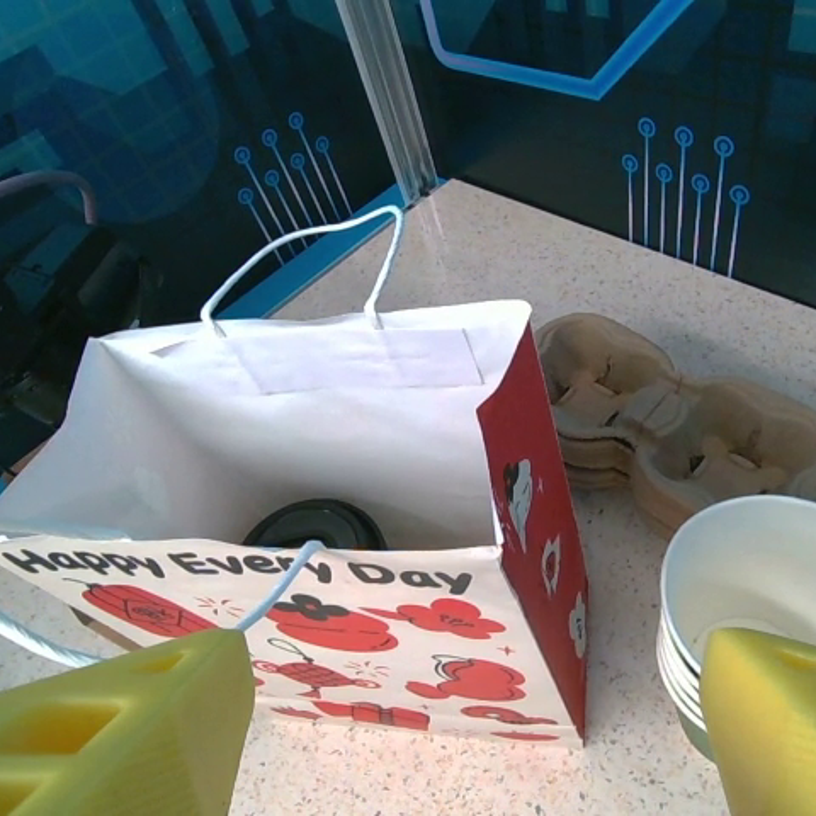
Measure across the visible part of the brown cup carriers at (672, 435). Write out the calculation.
Real span ≈ 9.3 cm
Edge pixels: (640, 509), (697, 380)
Span in the image = √((697 - 640)² + (509 - 380)²) = 141 px
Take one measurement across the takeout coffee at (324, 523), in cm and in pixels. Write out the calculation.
Real span ≈ 6.9 cm
Edge pixels: (259, 522), (376, 525)
Span in the image = √((376 - 259)² + (525 - 522)²) = 117 px
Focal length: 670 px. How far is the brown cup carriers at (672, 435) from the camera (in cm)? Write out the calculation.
Distance from the camera = focal length × real span / span in the image = 670 × 9.3 / 141 = 44.2 cm
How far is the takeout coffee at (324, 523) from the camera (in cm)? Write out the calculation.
Distance from the camera = focal length × real span / span in the image = 670 × 6.9 / 117 = 39.5 cm
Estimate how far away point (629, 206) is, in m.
0.651
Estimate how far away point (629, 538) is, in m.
0.473
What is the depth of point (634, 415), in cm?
42.2
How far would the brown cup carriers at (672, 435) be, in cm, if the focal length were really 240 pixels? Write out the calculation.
Distance from the camera = focal length × real span / span in the image = 240 × 9.3 / 141 = 15.8 cm
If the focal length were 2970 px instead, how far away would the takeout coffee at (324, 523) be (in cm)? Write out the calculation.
Distance from the camera = focal length × real span / span in the image = 2970 × 6.9 / 117 = 175.2 cm
